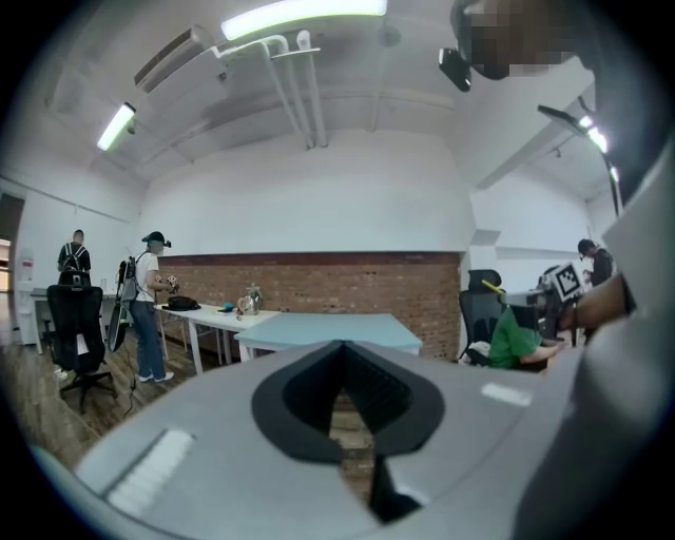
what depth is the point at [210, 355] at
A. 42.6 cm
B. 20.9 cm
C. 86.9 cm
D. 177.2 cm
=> D.
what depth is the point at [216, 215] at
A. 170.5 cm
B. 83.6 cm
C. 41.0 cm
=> A.
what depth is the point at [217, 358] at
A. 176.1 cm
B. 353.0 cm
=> A.
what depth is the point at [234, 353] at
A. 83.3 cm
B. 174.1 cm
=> B.
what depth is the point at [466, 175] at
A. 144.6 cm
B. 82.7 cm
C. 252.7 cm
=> A.
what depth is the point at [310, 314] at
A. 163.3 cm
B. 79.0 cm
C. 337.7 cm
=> A.
